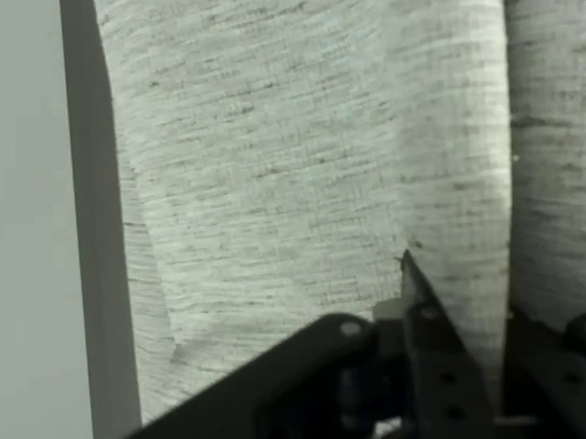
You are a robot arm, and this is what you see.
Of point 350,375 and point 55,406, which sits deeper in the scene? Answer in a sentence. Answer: Between point 350,375 and point 55,406, the greater distance from the camera belongs to point 55,406.
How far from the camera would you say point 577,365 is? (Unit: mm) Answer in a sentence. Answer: Point 577,365 appears at a camera distance of 99 mm.
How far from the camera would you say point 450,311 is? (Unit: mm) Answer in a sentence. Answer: In camera coordinates, point 450,311 has a depth of 125 mm.
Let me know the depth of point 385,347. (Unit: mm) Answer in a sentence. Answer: Along the camera's viewing axis, point 385,347 is 123 mm out.
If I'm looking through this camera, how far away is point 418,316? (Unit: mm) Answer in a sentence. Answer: From the viewpoint of this photo, point 418,316 is 125 mm away.
